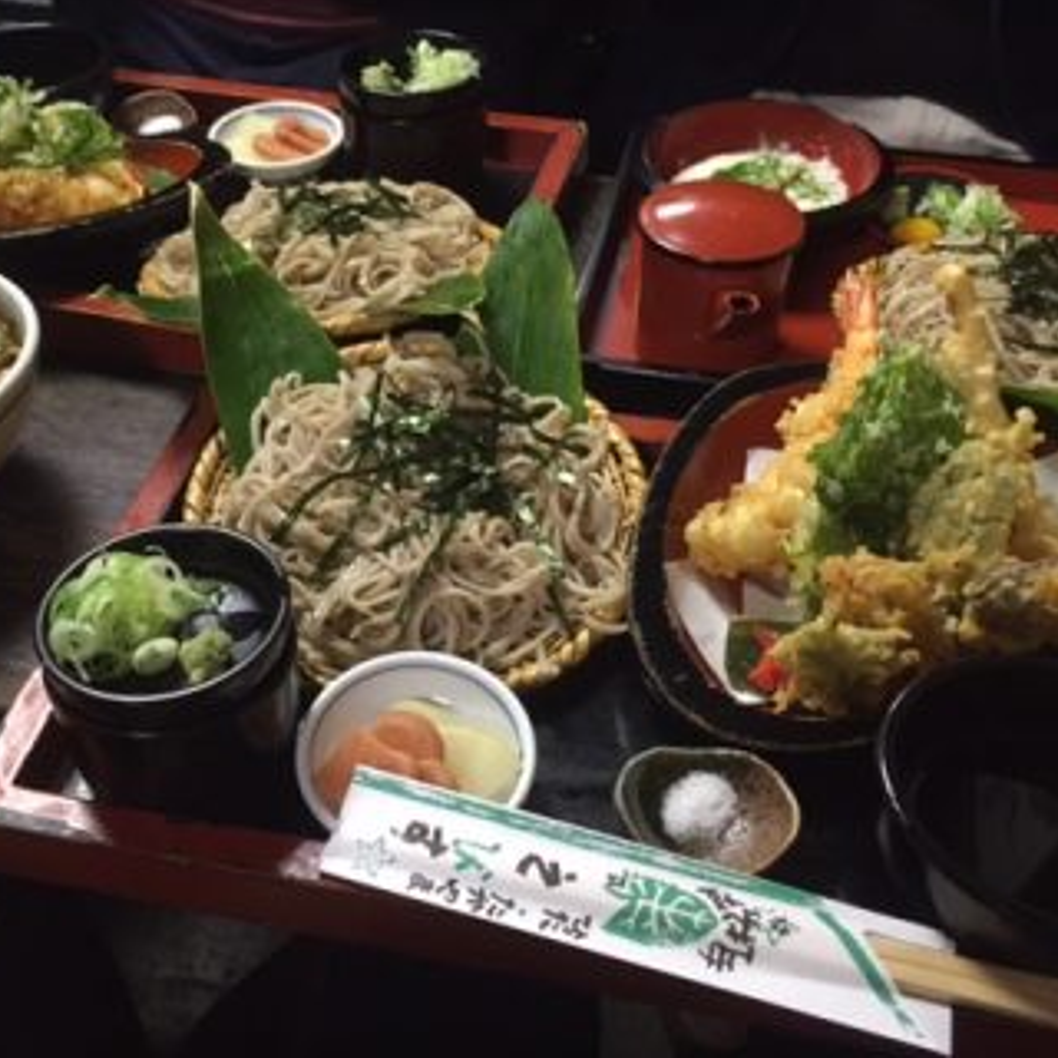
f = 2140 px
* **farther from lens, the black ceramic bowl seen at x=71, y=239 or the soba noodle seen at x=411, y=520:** The black ceramic bowl.
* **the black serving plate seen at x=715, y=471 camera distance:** 0.89 m.
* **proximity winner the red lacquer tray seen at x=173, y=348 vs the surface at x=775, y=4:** The red lacquer tray seen at x=173, y=348.
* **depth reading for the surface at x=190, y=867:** 0.76 m.
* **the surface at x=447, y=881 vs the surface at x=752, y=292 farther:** The surface at x=752, y=292.
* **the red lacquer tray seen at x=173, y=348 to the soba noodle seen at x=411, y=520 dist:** 0.18 m.
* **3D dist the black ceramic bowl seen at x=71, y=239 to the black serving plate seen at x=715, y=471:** 0.34 m.
